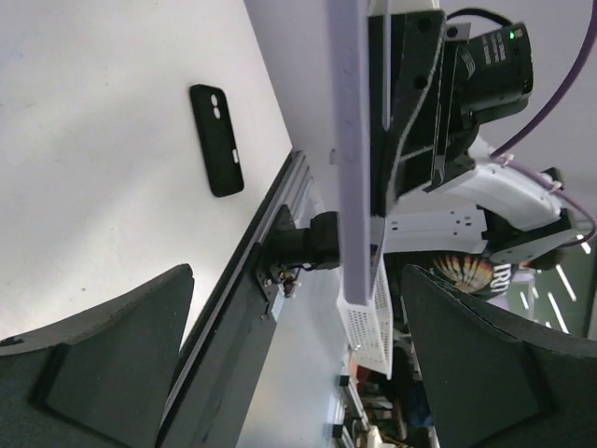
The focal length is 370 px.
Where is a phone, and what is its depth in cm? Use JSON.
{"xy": [208, 100], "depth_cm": 48.9}
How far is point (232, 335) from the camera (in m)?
0.486
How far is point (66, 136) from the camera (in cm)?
29.6
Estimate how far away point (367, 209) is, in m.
0.145
